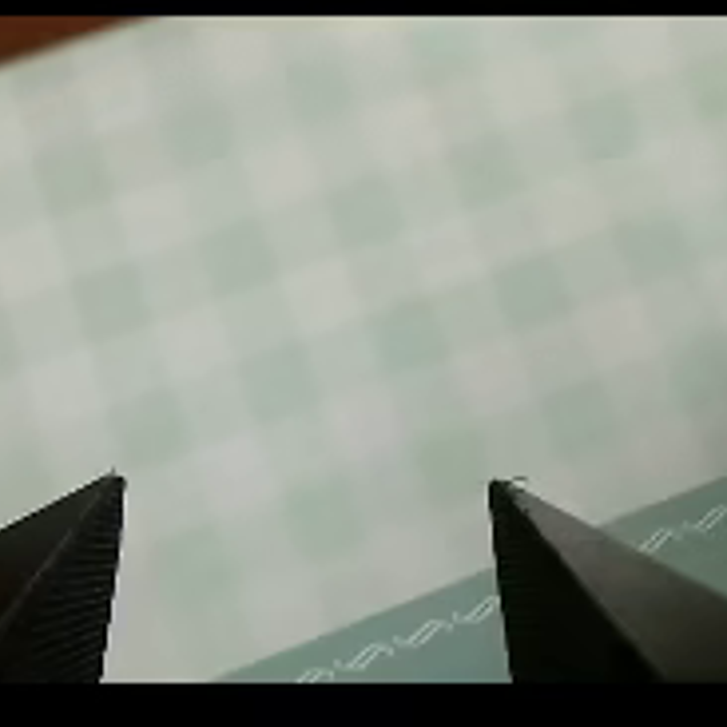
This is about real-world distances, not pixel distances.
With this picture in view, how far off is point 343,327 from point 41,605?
44.9 centimetres

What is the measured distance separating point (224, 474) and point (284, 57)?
24.2 centimetres

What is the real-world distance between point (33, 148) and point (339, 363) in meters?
0.21

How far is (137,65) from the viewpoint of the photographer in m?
0.54

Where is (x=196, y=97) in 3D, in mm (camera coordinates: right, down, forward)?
(-96, -153, 545)

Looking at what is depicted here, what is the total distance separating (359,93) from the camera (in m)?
0.55

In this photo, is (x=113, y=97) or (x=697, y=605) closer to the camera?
(x=697, y=605)

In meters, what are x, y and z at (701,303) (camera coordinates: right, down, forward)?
(0.191, -0.034, 0.551)

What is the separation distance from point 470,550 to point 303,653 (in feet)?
0.34

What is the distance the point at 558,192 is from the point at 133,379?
26.3 centimetres

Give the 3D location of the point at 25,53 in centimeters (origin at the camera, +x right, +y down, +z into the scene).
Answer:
(-19.8, -18.2, 55.2)

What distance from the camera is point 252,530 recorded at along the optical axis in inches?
20.20

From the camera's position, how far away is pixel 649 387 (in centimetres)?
54.2

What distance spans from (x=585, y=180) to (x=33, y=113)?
31.9 cm

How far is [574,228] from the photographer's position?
552 millimetres

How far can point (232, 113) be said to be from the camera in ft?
1.79

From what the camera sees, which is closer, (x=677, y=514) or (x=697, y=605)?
(x=697, y=605)

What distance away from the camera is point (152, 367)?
523mm

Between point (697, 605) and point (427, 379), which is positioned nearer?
point (697, 605)

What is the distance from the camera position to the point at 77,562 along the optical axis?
9.9 cm

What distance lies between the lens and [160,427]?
0.52 metres
